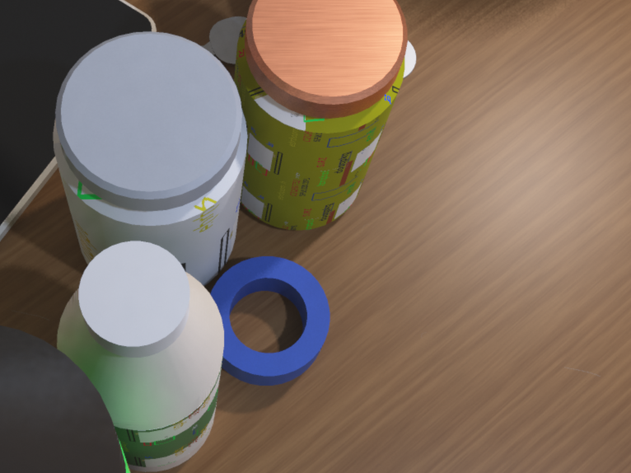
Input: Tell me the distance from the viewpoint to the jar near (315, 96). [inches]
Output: 14.9
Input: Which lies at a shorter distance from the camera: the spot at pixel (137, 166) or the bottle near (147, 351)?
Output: bottle near (147, 351)
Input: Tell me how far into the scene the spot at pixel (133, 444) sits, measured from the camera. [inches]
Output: 15.4
